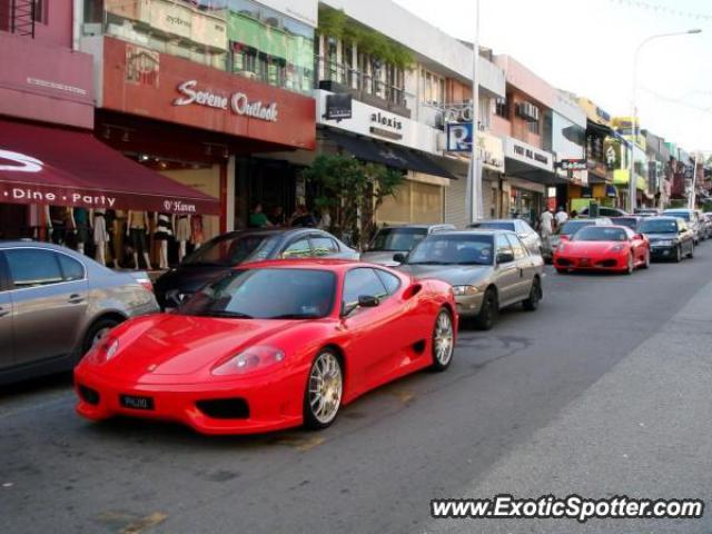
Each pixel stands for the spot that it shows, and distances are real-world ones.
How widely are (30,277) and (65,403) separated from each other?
4.19 ft

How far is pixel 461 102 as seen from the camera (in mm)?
31266

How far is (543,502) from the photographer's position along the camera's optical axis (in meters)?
4.54

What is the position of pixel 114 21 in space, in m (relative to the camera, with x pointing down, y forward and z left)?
(-4.66, 14.98, 4.60)

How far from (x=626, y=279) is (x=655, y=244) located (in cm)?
691

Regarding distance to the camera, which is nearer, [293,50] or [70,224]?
[70,224]

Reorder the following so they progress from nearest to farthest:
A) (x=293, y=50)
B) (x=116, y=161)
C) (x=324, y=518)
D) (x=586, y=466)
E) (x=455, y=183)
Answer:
1. (x=324, y=518)
2. (x=586, y=466)
3. (x=116, y=161)
4. (x=293, y=50)
5. (x=455, y=183)

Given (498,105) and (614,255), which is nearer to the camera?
(614,255)

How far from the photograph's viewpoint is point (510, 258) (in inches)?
482

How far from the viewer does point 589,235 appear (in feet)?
69.5

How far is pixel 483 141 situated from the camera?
31.1 meters

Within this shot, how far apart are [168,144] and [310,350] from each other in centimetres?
1325

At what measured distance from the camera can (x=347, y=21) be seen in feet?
75.3

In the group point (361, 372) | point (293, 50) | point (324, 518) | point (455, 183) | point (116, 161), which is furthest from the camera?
point (455, 183)

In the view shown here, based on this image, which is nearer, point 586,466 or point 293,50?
point 586,466

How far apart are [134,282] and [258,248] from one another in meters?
3.61

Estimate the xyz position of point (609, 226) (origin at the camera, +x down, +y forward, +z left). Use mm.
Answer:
(-1102, 21391, -6871)

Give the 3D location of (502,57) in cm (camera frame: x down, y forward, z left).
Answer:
(-976, 3669, -681)

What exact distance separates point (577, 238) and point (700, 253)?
483 inches

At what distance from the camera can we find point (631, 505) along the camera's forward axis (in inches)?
177

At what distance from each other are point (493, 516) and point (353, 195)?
15913mm

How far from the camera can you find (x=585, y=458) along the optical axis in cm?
532

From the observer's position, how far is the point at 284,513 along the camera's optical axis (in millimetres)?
4340
